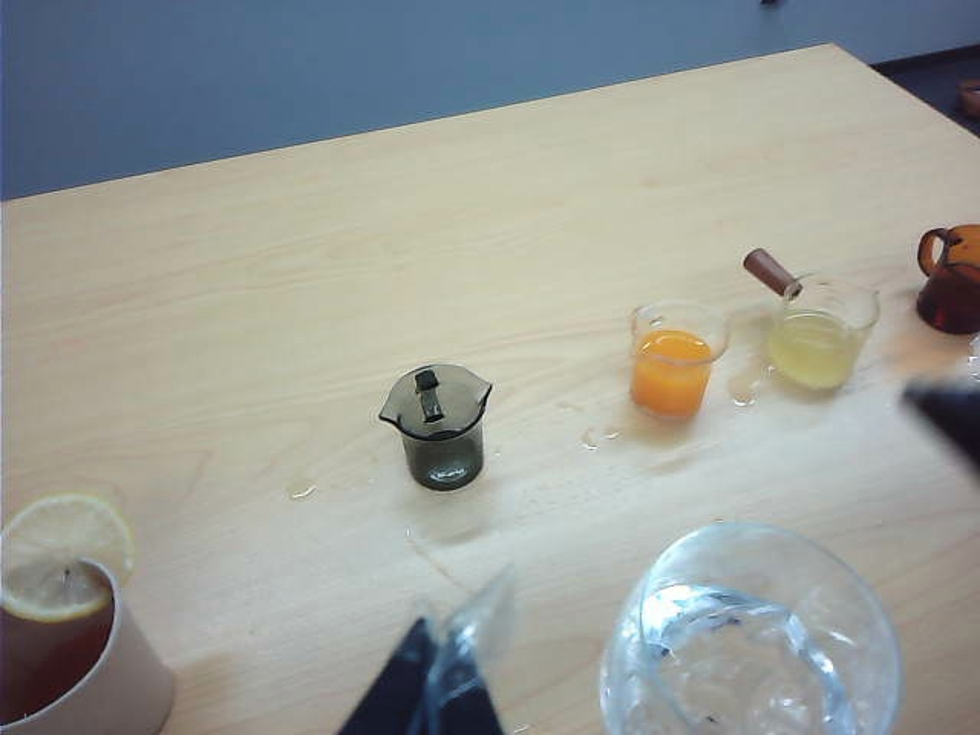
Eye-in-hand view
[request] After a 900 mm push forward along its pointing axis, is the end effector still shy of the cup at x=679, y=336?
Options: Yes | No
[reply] No
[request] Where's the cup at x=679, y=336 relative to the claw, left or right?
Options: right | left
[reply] right
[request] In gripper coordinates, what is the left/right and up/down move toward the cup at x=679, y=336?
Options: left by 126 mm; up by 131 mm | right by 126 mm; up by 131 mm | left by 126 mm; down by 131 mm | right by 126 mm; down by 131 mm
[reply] right by 126 mm; down by 131 mm
